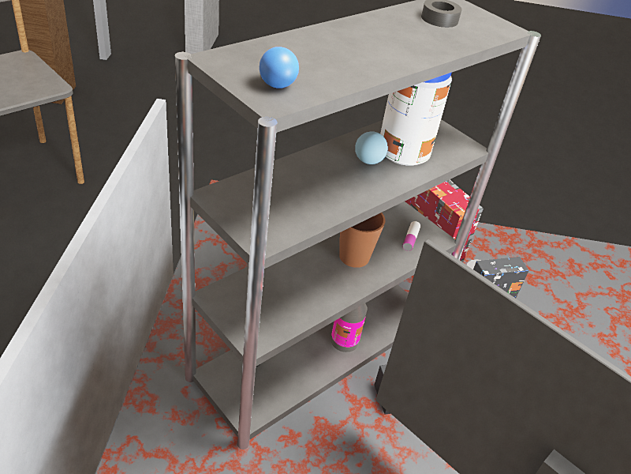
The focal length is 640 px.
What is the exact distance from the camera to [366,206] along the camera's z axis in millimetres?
884

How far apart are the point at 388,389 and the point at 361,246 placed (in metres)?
0.228

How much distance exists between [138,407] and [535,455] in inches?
25.00

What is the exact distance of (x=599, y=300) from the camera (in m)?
1.403

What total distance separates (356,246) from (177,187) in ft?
6.581

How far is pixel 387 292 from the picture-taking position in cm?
132.2

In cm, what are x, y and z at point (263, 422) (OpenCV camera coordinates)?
(-8.7, 30.7, 106.4)

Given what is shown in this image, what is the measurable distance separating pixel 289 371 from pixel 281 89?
0.601 meters

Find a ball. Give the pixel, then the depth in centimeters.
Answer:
(371, 148), 92.8 centimeters

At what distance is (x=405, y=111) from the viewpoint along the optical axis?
2.980ft

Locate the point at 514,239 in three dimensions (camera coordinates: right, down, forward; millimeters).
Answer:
(475, 7, 1527)

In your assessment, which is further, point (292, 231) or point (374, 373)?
point (374, 373)

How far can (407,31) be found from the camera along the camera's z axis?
854 mm

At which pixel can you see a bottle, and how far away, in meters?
(349,329), 1.152 meters

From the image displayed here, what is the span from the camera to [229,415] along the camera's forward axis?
1.067m

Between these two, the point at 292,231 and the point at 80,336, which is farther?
the point at 80,336

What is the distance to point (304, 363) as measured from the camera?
45.83 inches

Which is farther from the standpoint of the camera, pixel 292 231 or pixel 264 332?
pixel 264 332

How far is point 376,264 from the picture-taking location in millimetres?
1091

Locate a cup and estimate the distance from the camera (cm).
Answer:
(360,242), 103.0 cm
